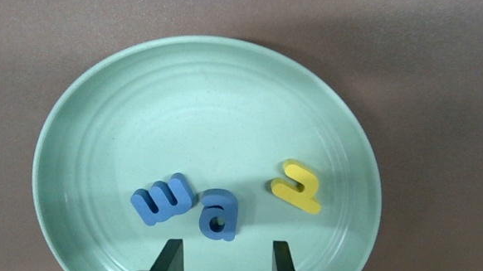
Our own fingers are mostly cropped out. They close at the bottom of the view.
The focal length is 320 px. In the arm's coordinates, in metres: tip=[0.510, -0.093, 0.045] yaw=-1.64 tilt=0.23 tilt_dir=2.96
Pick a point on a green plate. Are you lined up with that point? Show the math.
Green plate: pixel (214, 109)
Going straight down, the gripper lands at: (232, 224)
Offset right in the image ≈ -0.008 m
Offset up in the image ≈ 0.073 m
Image right, in the arm's axes = (cos(yaw), sin(yaw)) = (cos(-1.64), sin(-1.64)) = (-0.069, -0.998)
Image up, in the arm's axes = (-sin(yaw), cos(yaw)) = (0.998, -0.069)
Move = offset right * image right + offset up * image up = -0.008 * (-0.069, -0.998) + 0.073 * (0.998, -0.069) = (0.073, 0.003) m
New position = tip + move = (0.510, -0.093) + (0.073, 0.003) = (0.583, -0.090) m
Distance to move = sqrt(0.073^2 + 0.003^2) = 0.073 m
Lined up (within 0.02 m)? 0.073 >= 0.02, so no
